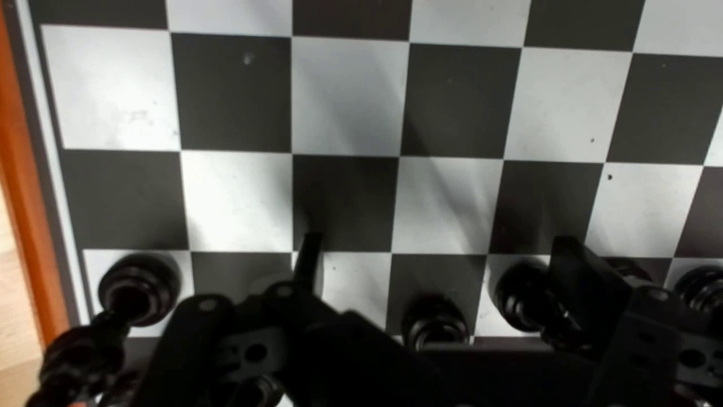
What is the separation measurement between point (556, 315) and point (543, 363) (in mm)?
76

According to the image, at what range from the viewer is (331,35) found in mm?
141

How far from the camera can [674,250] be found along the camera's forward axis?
0.568 feet

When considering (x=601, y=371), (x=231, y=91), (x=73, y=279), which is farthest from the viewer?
(x=73, y=279)

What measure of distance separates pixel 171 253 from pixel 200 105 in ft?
0.202

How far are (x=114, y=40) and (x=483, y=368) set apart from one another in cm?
14.9

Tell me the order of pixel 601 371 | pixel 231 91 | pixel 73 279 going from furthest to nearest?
pixel 73 279
pixel 231 91
pixel 601 371

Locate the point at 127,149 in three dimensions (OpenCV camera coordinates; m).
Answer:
(-0.085, -0.020, 0.151)

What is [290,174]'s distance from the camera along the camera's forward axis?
157mm

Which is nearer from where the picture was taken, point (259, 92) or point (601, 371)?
point (601, 371)

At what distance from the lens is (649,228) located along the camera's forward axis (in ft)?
0.556

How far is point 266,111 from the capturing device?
149 millimetres

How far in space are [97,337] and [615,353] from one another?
0.457 feet

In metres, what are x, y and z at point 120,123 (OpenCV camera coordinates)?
(-0.086, -0.029, 0.147)

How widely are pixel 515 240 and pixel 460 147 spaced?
4.6 cm

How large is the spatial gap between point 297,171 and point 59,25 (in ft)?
0.294

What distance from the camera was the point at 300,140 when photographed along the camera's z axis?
15.3 cm

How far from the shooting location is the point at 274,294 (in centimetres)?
11.0

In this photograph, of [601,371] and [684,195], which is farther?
[684,195]

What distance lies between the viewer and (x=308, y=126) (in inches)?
5.95

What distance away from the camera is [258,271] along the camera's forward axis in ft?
0.561

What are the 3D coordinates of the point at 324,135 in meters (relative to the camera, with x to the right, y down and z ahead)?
(-0.014, -0.025, 0.152)

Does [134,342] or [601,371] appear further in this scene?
[134,342]
